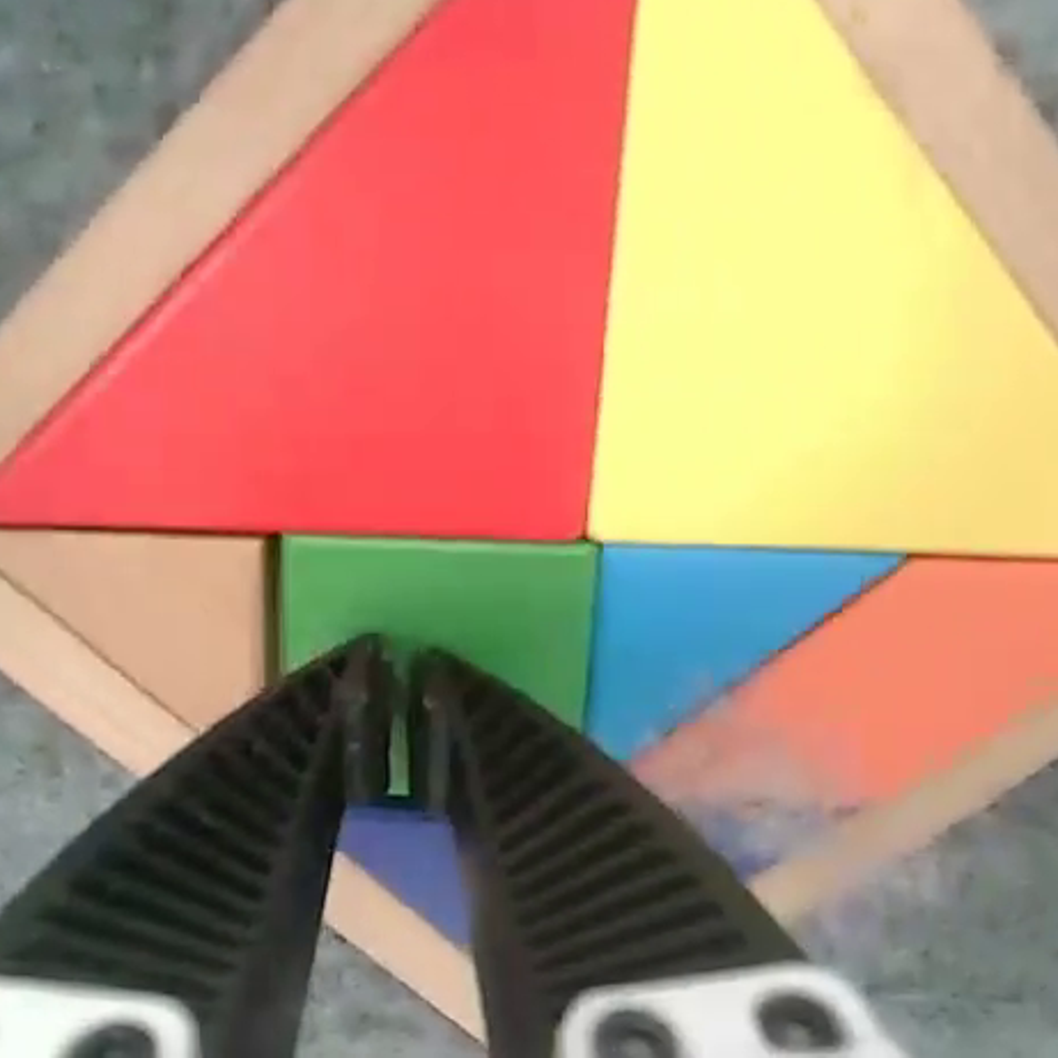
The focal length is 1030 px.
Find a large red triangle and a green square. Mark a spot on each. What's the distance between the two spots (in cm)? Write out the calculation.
Large red triangle: pixel (372, 363), depth ≈ 10.5 cm
Green square: pixel (510, 604), depth ≈ 11.6 cm
Offset across the image ≈ 2.9 cm
Depth offset = 11.6 − 10.5 = 1.1 cm
Straight-line distance = √(offset across the image² + depth offset²) = √(2.9² + 1.1²) = 3.1 cm
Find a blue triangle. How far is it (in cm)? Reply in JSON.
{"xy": [689, 616], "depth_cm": 11.9}
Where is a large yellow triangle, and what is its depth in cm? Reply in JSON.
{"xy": [836, 375], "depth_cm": 10.7}
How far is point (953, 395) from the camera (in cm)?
10.8
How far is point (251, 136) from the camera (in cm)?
9.8
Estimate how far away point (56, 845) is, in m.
0.14
